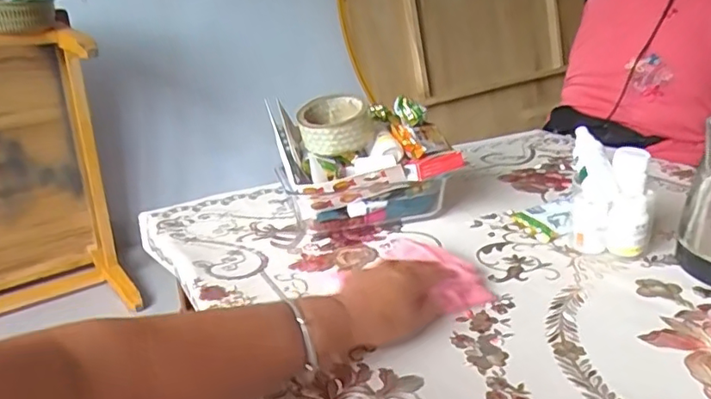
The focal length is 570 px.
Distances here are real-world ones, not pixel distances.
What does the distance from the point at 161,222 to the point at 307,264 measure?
247 millimetres

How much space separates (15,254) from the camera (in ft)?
5.25

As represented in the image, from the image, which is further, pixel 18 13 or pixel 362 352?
pixel 18 13

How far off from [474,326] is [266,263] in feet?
0.83

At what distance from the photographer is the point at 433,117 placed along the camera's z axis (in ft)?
6.95

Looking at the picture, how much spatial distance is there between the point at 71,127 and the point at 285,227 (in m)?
1.13

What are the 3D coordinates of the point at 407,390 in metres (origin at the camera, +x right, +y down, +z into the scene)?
(0.040, 0.148, 0.442)

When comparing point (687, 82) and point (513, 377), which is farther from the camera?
point (687, 82)

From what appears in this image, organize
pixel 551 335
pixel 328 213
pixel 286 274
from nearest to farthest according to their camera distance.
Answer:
pixel 551 335
pixel 286 274
pixel 328 213

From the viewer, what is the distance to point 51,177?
1.64 metres

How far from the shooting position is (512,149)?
103.5 cm

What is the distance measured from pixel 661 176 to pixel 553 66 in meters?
1.87

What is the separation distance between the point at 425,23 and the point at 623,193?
6.705 ft

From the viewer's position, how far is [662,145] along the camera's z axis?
1.16 metres

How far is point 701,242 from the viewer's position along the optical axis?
0.59 meters

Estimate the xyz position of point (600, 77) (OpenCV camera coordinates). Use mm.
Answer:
(519, -258, 1213)

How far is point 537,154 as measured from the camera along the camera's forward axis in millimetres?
999

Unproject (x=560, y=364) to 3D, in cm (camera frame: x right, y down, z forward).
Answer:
(16.7, 13.4, 46.5)

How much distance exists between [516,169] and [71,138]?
4.261ft

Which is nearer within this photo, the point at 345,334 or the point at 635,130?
the point at 345,334

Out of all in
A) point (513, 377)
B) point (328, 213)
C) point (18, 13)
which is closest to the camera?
point (513, 377)

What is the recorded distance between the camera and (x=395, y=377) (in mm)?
455

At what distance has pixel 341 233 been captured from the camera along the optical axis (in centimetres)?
71.2
